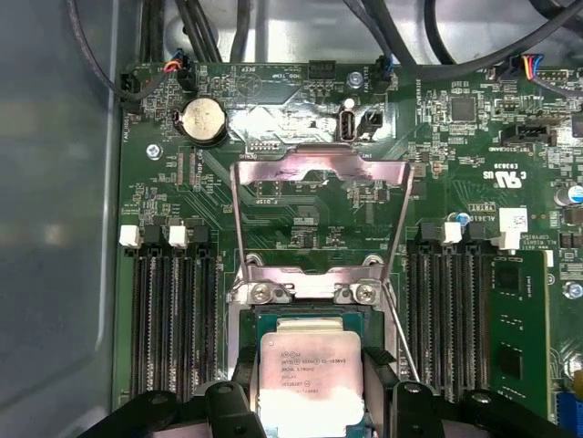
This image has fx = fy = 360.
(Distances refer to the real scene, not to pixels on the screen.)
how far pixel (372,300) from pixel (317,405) They're about 50 mm apart.
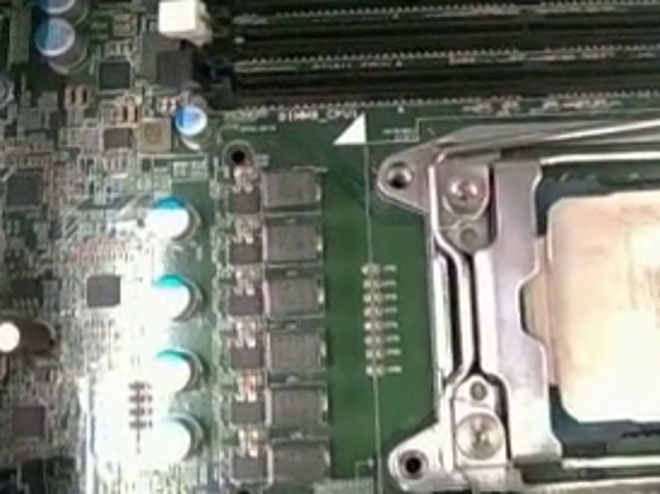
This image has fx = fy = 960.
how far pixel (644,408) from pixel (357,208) They're about 67 mm apart.
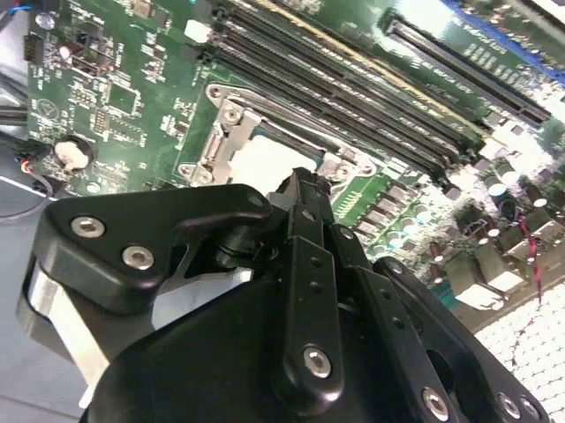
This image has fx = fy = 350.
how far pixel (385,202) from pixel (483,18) They're about 101 mm apart.
